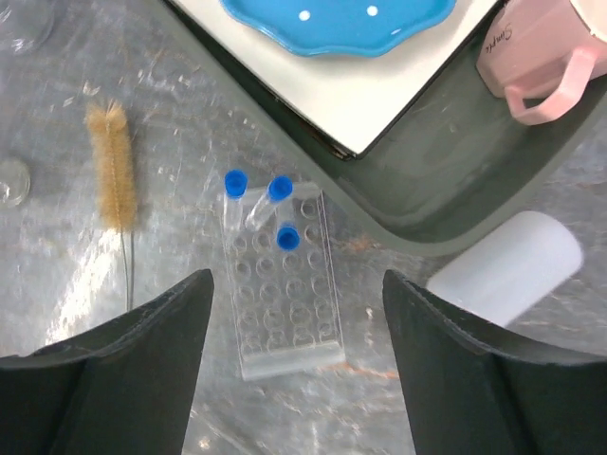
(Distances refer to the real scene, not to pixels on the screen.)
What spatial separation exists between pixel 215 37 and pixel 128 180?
0.395ft

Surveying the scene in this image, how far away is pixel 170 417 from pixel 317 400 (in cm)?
22.1

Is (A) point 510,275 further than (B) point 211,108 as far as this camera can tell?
No

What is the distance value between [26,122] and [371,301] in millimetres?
304

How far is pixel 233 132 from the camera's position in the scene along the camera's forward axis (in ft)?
0.970

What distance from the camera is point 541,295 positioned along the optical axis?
268mm

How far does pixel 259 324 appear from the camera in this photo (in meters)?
0.292

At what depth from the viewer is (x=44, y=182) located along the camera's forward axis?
28.1 centimetres

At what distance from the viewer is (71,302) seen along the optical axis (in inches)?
11.08

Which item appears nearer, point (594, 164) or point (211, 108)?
point (211, 108)

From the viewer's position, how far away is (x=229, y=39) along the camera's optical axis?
26.2 cm

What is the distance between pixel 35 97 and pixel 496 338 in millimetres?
342

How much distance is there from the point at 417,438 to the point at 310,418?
21.2 centimetres

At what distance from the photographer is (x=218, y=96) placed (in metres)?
0.295

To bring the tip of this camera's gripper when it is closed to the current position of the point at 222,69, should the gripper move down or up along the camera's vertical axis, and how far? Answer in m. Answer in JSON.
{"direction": "up", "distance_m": 0.121}

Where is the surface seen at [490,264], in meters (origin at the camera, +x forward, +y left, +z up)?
(0.268, -0.137, -0.027)

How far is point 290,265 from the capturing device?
29.3 centimetres

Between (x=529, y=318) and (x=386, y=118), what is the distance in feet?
0.700

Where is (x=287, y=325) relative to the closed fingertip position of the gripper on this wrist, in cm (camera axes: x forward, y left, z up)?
(14.4, 0.9, -5.6)

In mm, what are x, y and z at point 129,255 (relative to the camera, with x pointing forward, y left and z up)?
(286, 134, -21)

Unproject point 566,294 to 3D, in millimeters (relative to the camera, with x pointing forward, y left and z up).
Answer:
(321, -232, -58)

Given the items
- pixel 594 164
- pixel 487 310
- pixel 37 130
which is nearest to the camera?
pixel 487 310

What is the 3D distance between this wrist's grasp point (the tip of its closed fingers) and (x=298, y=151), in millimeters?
113

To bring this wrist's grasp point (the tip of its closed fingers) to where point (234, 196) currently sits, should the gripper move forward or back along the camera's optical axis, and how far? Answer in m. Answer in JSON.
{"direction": "forward", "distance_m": 0.066}

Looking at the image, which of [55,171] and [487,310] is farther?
[55,171]

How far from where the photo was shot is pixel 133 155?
11.33 inches

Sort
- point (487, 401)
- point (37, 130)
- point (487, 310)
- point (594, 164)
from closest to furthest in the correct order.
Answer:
point (487, 401), point (487, 310), point (37, 130), point (594, 164)
